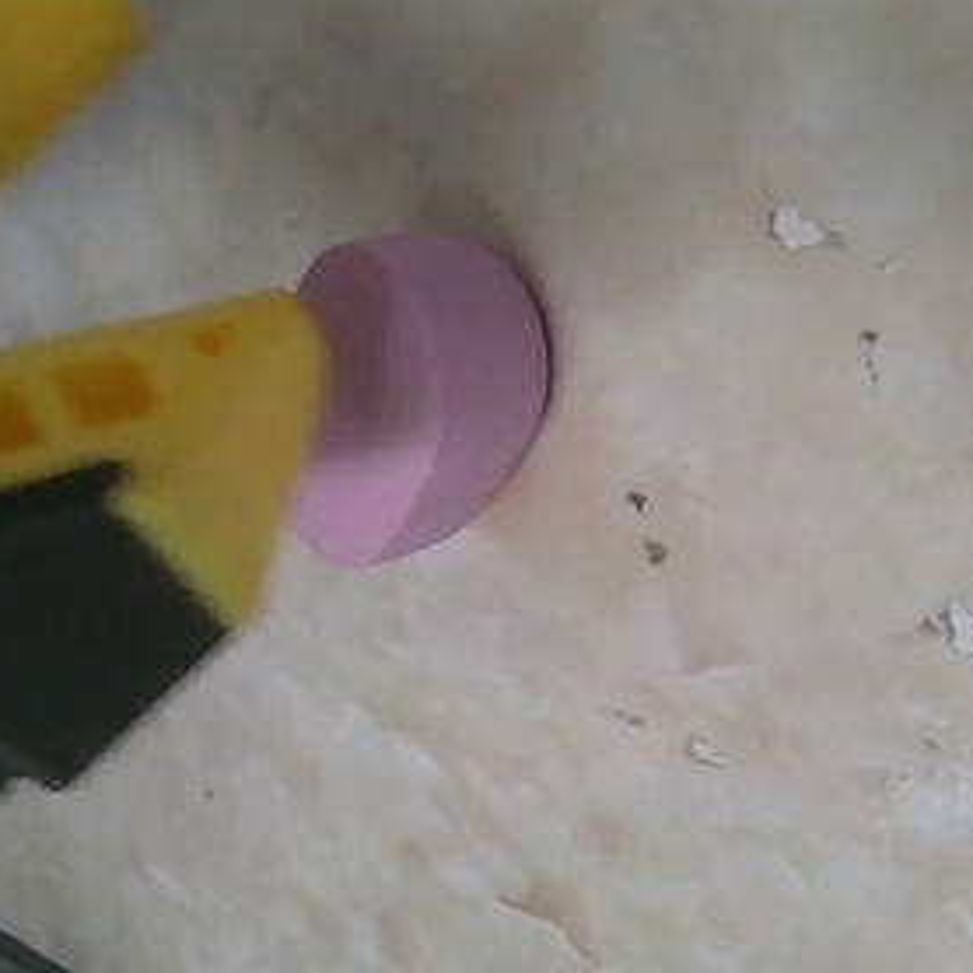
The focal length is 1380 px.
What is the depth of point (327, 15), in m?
0.231
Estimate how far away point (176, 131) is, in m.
0.276
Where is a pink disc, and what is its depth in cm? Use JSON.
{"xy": [435, 334], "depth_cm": 19.7}
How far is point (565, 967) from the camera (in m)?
0.254
